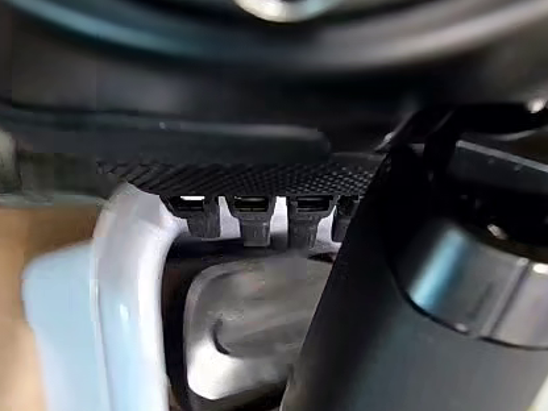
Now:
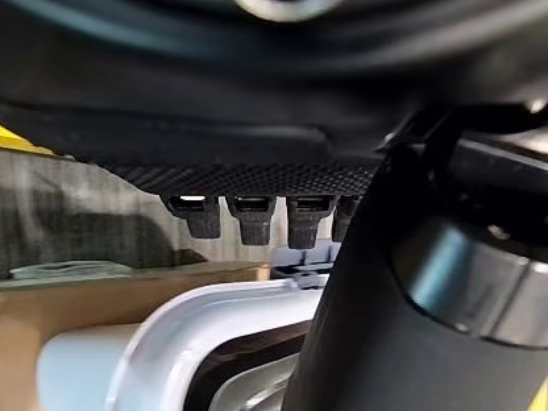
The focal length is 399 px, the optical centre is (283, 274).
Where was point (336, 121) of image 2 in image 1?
on the gripper
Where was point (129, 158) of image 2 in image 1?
on the gripper
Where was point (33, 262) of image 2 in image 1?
[19, 191]
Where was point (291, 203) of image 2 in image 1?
on the gripper
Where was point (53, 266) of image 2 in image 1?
[40, 196]
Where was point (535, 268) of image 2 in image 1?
on the gripper
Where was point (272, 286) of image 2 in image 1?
hidden
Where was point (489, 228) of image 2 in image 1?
on the gripper
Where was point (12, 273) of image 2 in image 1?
out of view
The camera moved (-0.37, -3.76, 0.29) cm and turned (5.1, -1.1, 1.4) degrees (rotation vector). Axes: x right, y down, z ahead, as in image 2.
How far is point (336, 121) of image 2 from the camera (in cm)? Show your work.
Same point in image 1: it moves with the camera, so can't triangulate
Estimated depth ~ 5.5 cm
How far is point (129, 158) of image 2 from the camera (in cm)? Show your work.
Same point in image 1: it moves with the camera, so can't triangulate
Estimated depth ~ 6.6 cm
